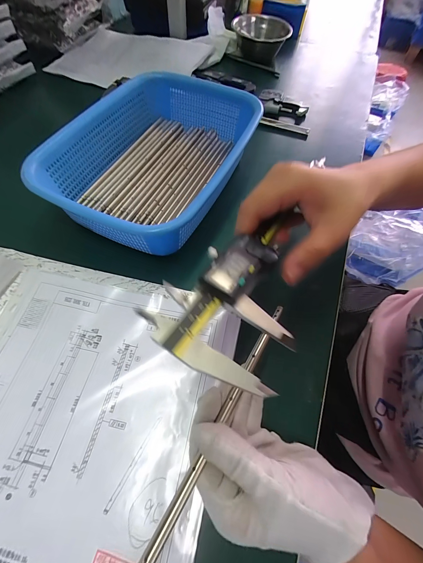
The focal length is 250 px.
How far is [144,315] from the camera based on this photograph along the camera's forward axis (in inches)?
10.25

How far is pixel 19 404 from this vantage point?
221 mm

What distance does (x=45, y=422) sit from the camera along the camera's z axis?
215 mm

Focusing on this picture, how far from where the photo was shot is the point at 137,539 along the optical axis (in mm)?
180

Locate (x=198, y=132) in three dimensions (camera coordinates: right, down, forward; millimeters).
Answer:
(-21, -241, 403)

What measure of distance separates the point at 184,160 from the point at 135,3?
49.8cm

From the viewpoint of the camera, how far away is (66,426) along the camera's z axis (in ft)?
0.70

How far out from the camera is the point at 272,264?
0.576 feet

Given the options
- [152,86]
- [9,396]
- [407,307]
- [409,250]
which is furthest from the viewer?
[409,250]

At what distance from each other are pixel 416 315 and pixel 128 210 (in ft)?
1.10

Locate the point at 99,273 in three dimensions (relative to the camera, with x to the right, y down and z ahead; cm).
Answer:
(-13.0, -0.9, 29.0)

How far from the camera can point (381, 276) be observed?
66.6 cm

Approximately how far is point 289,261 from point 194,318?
0.270ft

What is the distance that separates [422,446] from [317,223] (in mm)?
200

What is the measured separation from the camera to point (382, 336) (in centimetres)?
31.7

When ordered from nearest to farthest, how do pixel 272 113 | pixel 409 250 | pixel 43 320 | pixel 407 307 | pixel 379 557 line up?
pixel 379 557 → pixel 43 320 → pixel 407 307 → pixel 272 113 → pixel 409 250

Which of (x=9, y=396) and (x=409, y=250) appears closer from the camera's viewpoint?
(x=9, y=396)

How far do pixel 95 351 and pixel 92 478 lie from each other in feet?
0.33

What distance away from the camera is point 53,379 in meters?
0.23

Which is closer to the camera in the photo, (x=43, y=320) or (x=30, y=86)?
(x=43, y=320)

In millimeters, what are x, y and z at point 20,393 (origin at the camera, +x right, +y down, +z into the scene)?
(-172, 101, 225)

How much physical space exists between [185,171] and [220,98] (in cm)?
12.6

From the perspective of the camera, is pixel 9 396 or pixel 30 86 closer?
pixel 9 396
